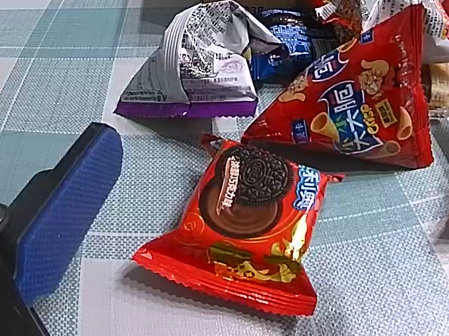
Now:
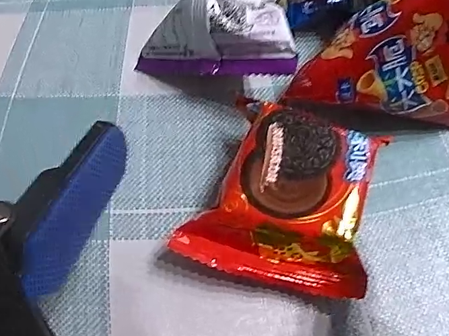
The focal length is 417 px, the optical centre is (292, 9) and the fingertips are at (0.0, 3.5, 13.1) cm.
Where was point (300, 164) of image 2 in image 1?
[254, 193]
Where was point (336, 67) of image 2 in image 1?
[290, 109]
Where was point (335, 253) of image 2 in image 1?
[284, 272]
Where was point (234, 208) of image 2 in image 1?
[192, 228]
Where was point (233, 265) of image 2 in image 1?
[190, 280]
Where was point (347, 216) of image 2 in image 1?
[295, 239]
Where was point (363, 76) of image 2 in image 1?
[316, 117]
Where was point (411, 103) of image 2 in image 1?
[363, 143]
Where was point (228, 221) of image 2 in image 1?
[187, 240]
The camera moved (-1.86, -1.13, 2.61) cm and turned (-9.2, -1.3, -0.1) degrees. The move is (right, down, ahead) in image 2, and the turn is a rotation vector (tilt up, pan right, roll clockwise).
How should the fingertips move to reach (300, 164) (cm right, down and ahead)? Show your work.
Same point in image 1: (254, 193)
Lens distortion: too large to triangulate
Depth by eye ≈ 17.9 cm
Right of the camera ≈ 0.4 cm
Down from the camera ≈ 7.0 cm
From the fingertips = (right, down, depth) − fingertips = (0.4, 7.0, 17.9) − (0.0, 3.5, 13.1) = (0.4, 3.5, 4.8) cm
Between the fingers? no
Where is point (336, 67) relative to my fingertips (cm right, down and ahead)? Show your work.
Same point in image 1: (290, 109)
Lens distortion: small
Without the rotation = (290, 109) rotated by (9.2, 1.3, 0.1) degrees = (299, 40)
Disparity in x = 299 − 336 = -37 px
Pixels from centre = 299 − 292 = 7 px
Depth = (focal length × move right − pixels from centre × move ahead) ÷ disparity = (417 × (-1.86) − 7 × 2.61) ÷ (-37) = (-775.62 − 18.27) ÷ (-37) = -793.89 ÷ (-37) = 21.5 cm
Right of the camera = (x − centre x) × depth ÷ focal length = (336 − 292) × 21.5 ÷ 417 = 2.3 cm
Down from the camera = (y − centre y) × depth ÷ focal length = (67 − 9) × 21.5 ÷ 417 = 3.0 cm
From the fingertips = (right, down, depth) − fingertips = (2.3, 3.0, 21.5) − (0.0, 3.5, 13.1) = (2.3, -0.5, 8.4) cm
Between the fingers? no
